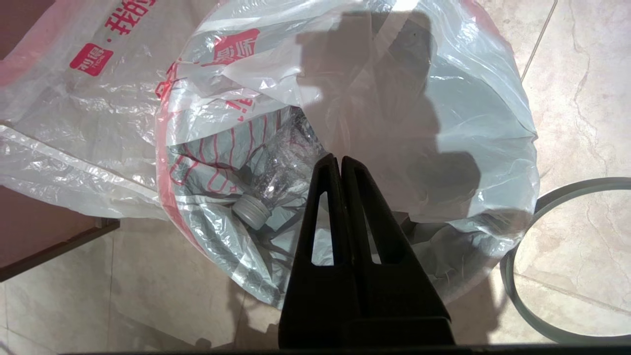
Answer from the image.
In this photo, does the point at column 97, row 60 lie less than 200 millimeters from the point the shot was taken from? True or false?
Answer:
false
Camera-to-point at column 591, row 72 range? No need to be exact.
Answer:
388 millimeters
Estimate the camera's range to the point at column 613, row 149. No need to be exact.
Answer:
403 millimeters
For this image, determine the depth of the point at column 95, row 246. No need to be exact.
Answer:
685 millimeters
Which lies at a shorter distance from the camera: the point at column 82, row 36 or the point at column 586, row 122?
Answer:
the point at column 82, row 36
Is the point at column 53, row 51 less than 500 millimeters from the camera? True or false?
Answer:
true
